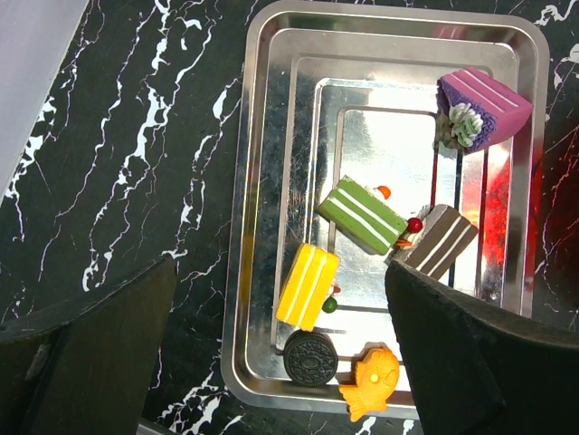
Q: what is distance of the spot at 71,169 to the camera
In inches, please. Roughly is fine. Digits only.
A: 12
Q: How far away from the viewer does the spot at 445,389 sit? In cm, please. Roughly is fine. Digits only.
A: 9
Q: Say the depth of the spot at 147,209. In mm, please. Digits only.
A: 313
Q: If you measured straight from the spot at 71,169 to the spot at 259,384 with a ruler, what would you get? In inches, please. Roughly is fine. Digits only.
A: 10
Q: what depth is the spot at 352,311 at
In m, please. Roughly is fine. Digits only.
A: 0.31
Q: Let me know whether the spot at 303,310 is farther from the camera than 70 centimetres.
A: No
